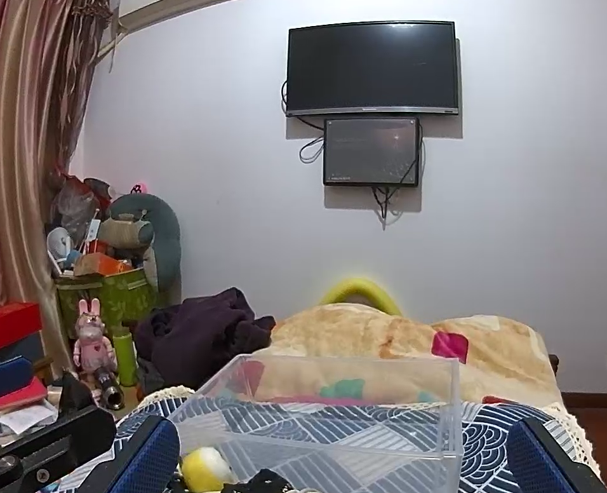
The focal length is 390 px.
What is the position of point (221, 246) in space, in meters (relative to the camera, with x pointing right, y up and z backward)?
(-0.401, 0.005, -1.897)

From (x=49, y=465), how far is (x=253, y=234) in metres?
1.757

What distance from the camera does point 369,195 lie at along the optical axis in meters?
1.665

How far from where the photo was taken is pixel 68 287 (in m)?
1.599

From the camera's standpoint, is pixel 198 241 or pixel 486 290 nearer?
pixel 486 290

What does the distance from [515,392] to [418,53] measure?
4.531 ft

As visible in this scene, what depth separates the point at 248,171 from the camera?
1.818 meters

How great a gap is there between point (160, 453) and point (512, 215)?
1.676m

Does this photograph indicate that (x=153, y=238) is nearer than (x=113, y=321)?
No

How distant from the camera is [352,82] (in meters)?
1.567

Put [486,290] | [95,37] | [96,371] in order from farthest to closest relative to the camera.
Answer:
[95,37], [486,290], [96,371]

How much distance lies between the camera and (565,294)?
1435 millimetres

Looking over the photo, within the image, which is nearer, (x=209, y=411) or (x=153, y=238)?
(x=209, y=411)

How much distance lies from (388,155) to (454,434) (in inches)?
55.67

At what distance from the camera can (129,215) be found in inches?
74.01

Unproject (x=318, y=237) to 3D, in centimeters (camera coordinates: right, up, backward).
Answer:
(6.6, 3.8, -175.1)

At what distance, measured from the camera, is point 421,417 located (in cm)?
39.5

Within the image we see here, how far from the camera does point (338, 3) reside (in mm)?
1614

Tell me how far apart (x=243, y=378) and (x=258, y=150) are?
1.482 meters

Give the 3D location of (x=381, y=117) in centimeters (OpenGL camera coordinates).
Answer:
(31.0, 54.3, -154.7)

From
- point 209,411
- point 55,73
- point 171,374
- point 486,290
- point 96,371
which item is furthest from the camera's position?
point 55,73

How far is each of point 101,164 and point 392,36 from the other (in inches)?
66.84

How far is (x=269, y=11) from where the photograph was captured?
1.717 meters
